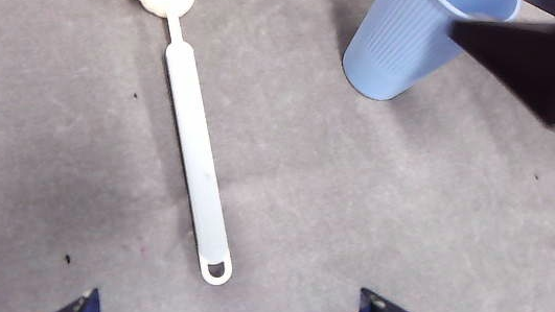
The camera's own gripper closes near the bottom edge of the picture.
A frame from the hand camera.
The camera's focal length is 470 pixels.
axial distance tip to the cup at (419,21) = 21.6 centimetres
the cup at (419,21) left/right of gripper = Right
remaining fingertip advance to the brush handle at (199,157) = 18.6 centimetres
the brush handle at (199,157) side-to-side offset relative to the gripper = 1.9 centimetres left
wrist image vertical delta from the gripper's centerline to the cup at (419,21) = 7.8 centimetres up
